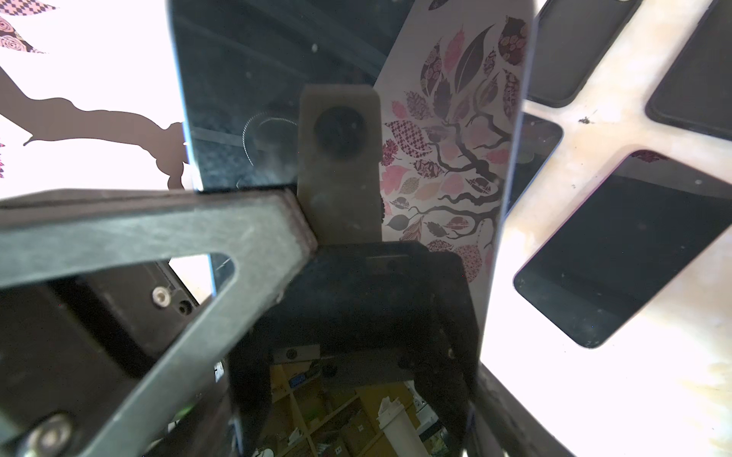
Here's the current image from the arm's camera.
the black phone case at (580, 26) approach-axis distance ahead of gripper:
9.3 inches
TCP correction for the black phone case at (580, 26):
Right 8.8 inches, then up 5.2 inches
